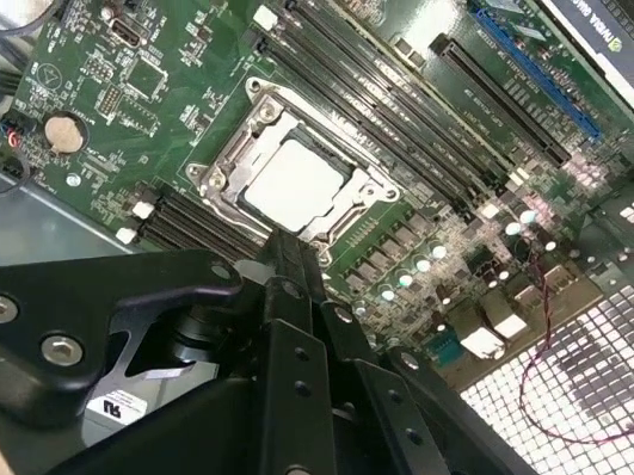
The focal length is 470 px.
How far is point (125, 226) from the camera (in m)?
0.267
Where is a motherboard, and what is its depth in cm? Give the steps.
Position in the image: (436, 141)
Edges: (43, 31), (586, 216)
Size in the image = sqrt((586 - 43)**2 + (216 - 31)**2) = 574 px
Real size ~ 30.5 cm
Distance = focal length * real size / size in the image = 470 * 30.5 / 574 = 25.0 cm
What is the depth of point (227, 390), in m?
0.084
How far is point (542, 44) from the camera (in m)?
0.172
